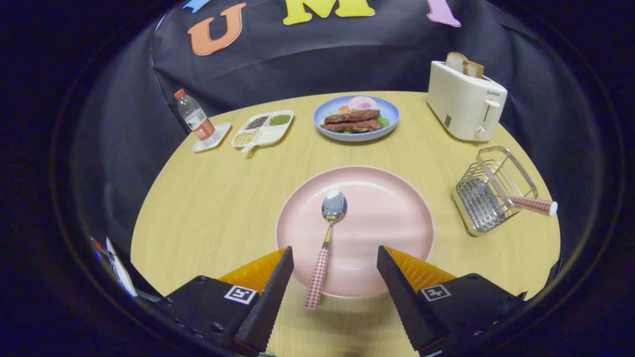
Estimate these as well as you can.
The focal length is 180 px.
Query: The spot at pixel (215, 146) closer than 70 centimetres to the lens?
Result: Yes
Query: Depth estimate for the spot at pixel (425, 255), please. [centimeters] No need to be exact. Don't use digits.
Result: Sixteen centimetres
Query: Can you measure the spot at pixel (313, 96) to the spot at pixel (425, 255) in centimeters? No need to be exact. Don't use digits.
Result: Sixty-one centimetres
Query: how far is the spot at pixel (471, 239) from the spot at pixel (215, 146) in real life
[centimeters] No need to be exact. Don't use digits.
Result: Sixty-four centimetres
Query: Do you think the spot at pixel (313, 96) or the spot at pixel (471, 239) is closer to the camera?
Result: The spot at pixel (471, 239)
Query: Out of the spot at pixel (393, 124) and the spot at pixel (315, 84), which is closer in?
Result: The spot at pixel (393, 124)
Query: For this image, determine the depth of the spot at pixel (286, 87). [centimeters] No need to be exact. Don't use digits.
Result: Sixty-two centimetres
